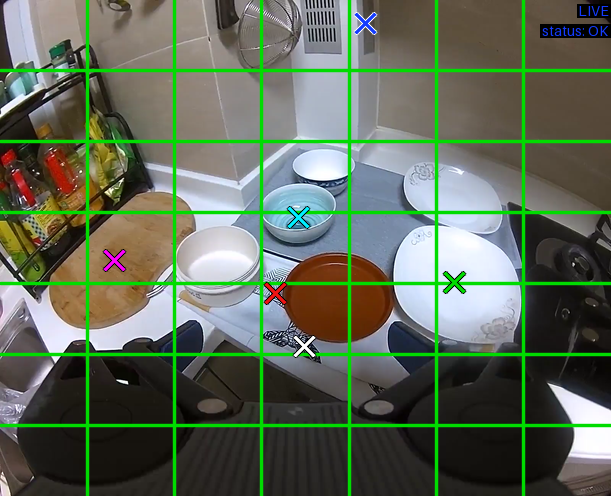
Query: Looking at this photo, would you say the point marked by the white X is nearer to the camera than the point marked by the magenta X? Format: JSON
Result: {"value": true}
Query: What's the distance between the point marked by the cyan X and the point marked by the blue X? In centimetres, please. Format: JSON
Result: {"value_cm": 42.6}
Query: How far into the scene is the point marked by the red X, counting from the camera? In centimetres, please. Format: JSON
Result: {"value_cm": 39.9}
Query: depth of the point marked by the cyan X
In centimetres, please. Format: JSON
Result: {"value_cm": 50.3}
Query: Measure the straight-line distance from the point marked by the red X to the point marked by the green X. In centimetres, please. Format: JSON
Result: {"value_cm": 26.5}
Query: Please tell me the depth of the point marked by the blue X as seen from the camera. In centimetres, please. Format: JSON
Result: {"value_cm": 41.0}
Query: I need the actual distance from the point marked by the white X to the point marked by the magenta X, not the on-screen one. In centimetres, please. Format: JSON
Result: {"value_cm": 39.0}
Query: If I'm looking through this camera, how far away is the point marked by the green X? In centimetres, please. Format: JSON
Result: {"value_cm": 38.0}
